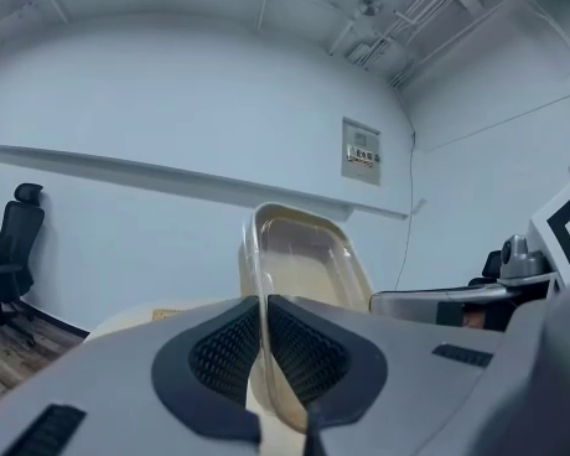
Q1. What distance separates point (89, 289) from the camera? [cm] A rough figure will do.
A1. roughly 97 centimetres

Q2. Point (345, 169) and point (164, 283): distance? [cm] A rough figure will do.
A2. roughly 169 centimetres

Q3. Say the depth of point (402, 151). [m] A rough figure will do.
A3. roughly 1.74 metres

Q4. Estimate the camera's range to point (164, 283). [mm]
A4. roughly 1183 millimetres

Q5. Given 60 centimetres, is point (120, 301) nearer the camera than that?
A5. no

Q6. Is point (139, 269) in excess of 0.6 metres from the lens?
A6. yes

